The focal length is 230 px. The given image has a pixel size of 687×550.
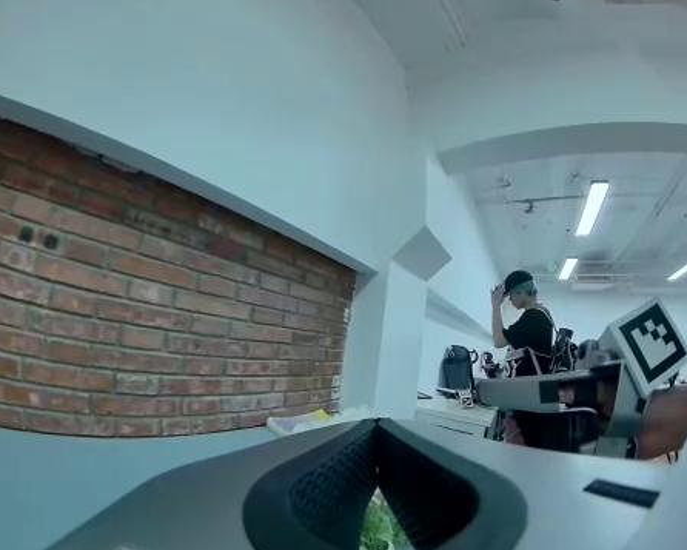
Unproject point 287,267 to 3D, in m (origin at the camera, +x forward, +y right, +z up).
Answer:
(0.857, -0.207, 0.030)

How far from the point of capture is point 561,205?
7.877 ft

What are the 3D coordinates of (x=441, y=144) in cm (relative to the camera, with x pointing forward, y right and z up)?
(117.0, 52.6, 75.1)

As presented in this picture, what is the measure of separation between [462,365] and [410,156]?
1955 millimetres

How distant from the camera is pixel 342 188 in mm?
905

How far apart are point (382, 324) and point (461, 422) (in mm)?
684

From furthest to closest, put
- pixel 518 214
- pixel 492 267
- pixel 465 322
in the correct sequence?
pixel 492 267, pixel 518 214, pixel 465 322

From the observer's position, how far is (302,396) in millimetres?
837

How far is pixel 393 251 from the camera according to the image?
3.362ft

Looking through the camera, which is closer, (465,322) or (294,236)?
(294,236)

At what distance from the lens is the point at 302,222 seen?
75.4cm

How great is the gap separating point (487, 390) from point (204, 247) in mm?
742

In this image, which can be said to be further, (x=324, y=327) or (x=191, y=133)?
(x=324, y=327)

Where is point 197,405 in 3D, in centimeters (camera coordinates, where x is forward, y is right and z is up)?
(56.3, -43.3, -36.3)

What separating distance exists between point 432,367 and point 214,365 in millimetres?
1727

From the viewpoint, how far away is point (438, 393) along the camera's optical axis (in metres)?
1.47

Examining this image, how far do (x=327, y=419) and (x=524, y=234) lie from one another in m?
4.13

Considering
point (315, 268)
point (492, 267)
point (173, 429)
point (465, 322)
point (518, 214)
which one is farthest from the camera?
point (492, 267)

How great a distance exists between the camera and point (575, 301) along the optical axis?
373.5 cm

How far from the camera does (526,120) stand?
0.88 metres

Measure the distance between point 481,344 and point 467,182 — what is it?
8.366ft

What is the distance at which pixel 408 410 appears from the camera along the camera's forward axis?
104.2 centimetres

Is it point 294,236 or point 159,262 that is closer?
point 159,262
